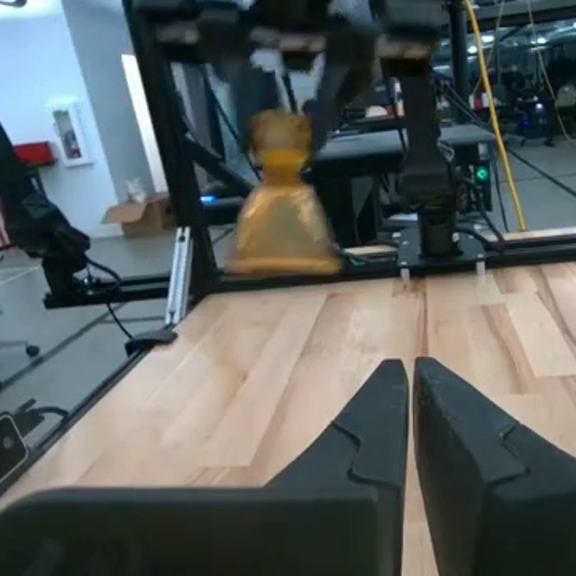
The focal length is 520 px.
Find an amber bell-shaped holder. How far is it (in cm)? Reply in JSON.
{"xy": [285, 240], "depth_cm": 29.3}
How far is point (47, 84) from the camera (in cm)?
474.4
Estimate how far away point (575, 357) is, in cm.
48.2
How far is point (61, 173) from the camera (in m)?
5.031
